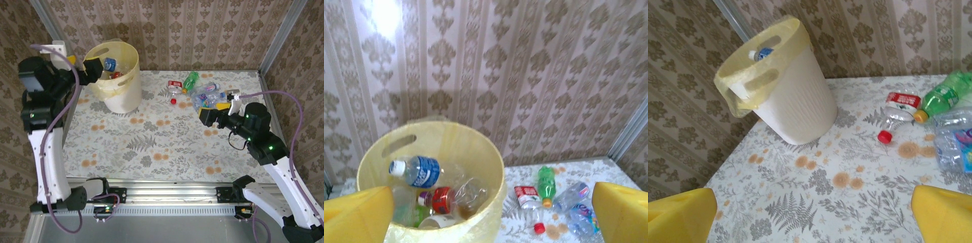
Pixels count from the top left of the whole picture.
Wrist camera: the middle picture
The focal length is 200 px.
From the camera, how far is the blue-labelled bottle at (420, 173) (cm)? 40.4 centimeters, roughly.
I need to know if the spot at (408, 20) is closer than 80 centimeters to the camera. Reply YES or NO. YES.
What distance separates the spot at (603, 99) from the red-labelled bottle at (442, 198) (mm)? I'd say 682 millimeters.
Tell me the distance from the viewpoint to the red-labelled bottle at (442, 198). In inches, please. That's 15.7 inches.
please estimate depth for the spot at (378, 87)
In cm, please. Somewhere near 49.9 centimeters.
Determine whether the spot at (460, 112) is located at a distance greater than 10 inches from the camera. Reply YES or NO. YES.
